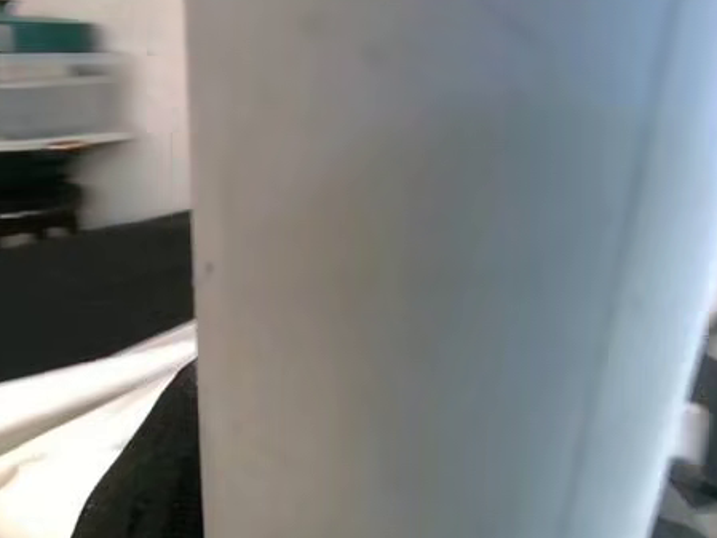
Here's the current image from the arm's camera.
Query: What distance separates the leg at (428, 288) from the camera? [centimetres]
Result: 5.0 cm
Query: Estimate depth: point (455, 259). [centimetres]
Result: 4.9 cm
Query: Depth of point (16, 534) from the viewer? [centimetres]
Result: 31.8 cm
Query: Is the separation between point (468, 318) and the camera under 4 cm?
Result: no
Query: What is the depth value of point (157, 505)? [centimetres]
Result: 6.2 cm
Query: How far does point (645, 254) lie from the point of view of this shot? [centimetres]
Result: 5.1 cm
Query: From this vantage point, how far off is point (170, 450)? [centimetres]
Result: 6.7 cm
